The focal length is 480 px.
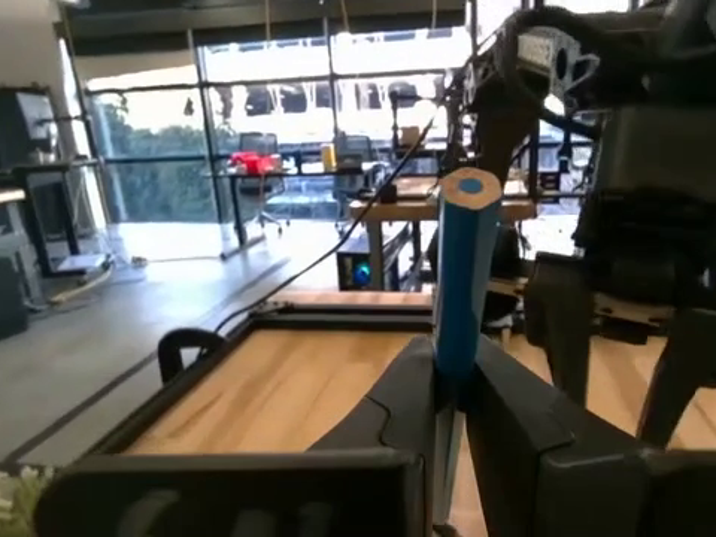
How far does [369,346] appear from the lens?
0.738 meters

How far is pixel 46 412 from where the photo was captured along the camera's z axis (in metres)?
2.145

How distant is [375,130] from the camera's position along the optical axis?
423.0 centimetres

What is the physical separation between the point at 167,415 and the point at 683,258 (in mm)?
574

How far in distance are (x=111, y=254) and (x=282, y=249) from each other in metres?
1.399

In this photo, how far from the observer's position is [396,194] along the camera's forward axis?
209.4cm

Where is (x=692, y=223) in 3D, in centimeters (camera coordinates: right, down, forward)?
(12.9, -1.8, 17.4)

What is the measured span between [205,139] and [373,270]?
2928 mm

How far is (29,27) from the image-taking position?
4.259 metres

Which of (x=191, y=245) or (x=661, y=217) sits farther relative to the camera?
(x=191, y=245)

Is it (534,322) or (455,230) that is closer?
(455,230)

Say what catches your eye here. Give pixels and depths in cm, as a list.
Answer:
- blue pencil (458, 269): 7.5 cm

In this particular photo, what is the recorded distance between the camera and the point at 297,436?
1.758 ft

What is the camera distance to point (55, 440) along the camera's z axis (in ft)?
6.393

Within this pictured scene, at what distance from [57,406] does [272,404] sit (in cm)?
203.5

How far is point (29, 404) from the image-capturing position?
2.224 metres

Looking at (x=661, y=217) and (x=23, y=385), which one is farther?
(x=23, y=385)

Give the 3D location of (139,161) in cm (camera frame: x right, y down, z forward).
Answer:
(-203.9, -100.3, 473.3)
